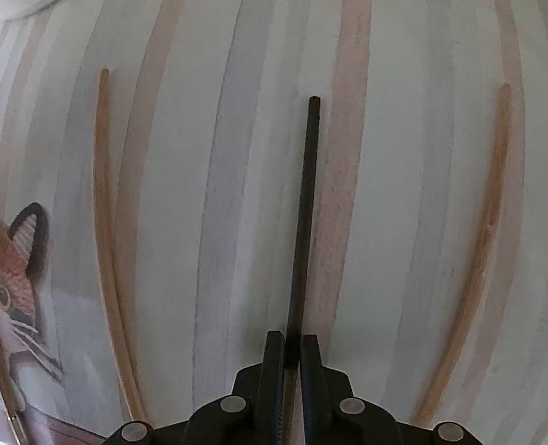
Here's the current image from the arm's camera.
### Along the viewing direction, how far away is pixel 429,33?
roughly 4.3 inches

### How much distance separates the camera from pixel 399,53?
roughly 4.3 inches

### How far away does pixel 329,189 sit from the point where this was shot?
roughly 4.4 inches

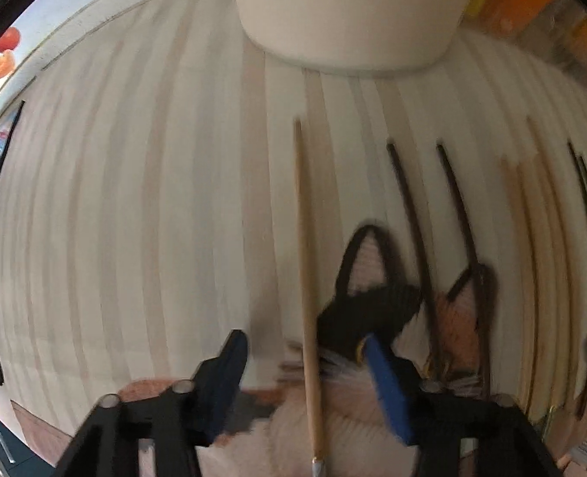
### Along the viewing direction, how far away is pixel 336,442?
roughly 4.0 inches

### How much distance separates the camera from pixel 460,135?
roughly 5.1 inches

### How far away does pixel 388,358 sit from the point where this was shot?
roughly 3.3 inches

